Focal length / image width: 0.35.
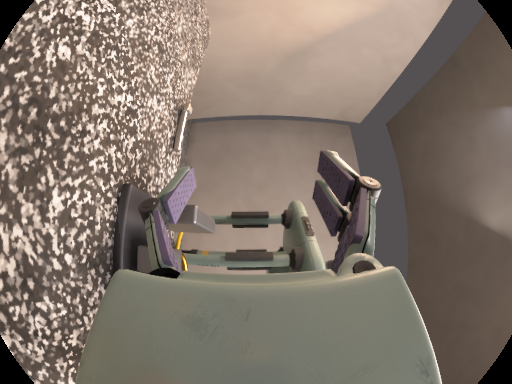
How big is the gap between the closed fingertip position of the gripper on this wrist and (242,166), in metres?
2.15

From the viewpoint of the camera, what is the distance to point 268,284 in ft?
0.12

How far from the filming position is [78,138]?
0.09m

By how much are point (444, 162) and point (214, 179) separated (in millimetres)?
2888

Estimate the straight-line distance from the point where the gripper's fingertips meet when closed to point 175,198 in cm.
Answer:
5.8

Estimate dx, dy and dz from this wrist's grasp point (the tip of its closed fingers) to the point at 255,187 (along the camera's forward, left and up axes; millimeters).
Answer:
(2056, 6, 47)

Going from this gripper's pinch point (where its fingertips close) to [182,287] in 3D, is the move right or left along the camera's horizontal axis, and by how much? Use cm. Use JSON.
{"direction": "left", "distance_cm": 1.7}

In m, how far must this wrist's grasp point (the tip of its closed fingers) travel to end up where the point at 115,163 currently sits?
0.15

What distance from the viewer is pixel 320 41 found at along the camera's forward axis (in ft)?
3.29

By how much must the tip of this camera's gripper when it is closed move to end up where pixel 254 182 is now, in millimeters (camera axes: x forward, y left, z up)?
(2071, 18, 110)

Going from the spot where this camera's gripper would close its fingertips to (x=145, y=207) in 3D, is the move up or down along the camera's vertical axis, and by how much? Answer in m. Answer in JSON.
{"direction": "down", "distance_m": 0.017}

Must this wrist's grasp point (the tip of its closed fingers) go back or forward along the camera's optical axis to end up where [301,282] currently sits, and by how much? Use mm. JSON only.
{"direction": "back", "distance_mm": 93}

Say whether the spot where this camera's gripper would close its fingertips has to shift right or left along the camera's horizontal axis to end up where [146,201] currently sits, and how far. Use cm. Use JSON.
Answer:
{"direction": "left", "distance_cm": 6.4}

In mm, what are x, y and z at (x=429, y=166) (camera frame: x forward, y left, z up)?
(1422, -2157, 317)

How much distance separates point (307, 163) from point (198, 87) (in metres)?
1.63

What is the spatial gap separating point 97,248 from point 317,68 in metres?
1.85

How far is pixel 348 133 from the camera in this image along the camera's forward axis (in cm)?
239.1

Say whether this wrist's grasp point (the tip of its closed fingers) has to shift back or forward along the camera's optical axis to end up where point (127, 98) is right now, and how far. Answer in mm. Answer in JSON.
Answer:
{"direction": "forward", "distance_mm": 19}

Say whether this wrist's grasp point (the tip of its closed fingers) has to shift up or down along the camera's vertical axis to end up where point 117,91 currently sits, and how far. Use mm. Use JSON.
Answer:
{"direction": "up", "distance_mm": 102}

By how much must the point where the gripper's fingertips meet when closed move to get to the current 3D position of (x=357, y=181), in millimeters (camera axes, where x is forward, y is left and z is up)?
(-45, -55, -3)
